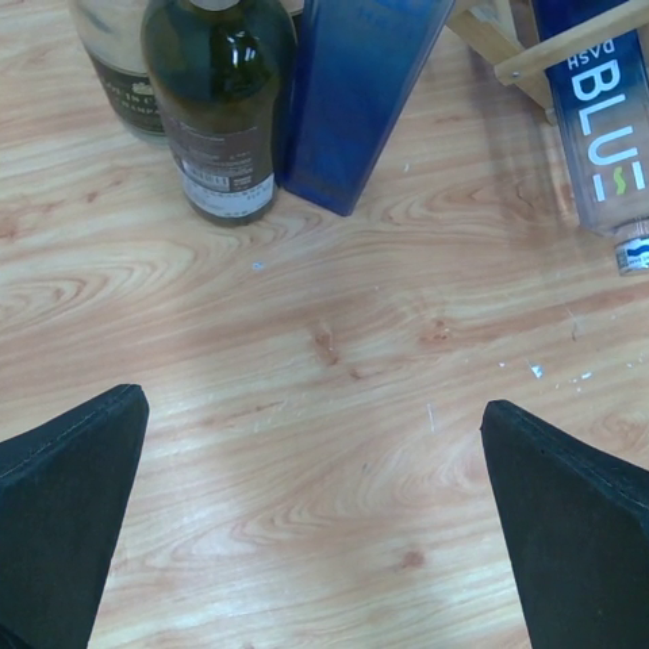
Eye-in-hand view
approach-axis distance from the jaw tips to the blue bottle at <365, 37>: 7.6 inches
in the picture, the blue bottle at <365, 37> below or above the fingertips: above
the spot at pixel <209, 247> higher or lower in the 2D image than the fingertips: higher
